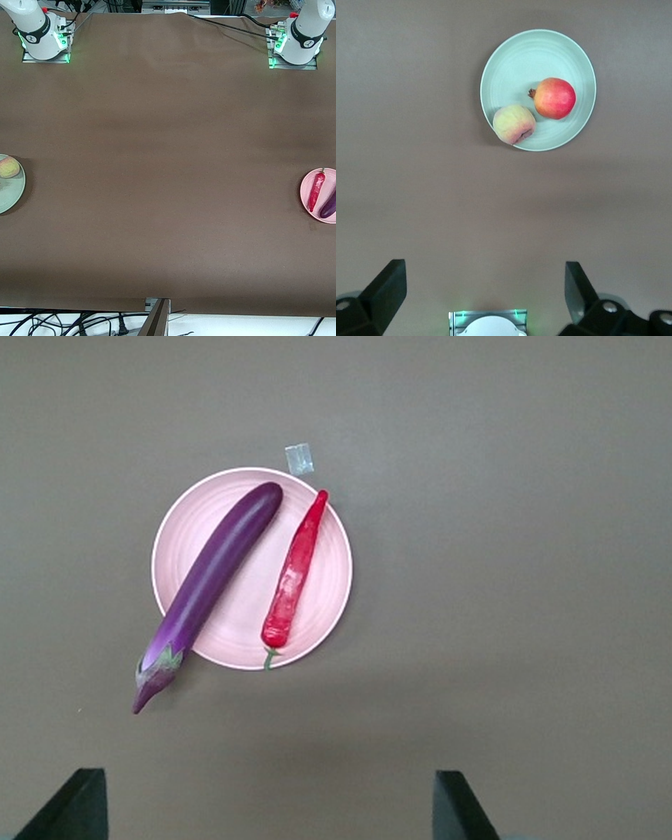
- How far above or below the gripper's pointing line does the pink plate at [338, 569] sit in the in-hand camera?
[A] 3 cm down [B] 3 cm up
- B
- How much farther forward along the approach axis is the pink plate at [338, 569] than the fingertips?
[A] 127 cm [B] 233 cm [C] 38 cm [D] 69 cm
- C
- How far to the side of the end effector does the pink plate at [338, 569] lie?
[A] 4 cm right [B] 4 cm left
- A
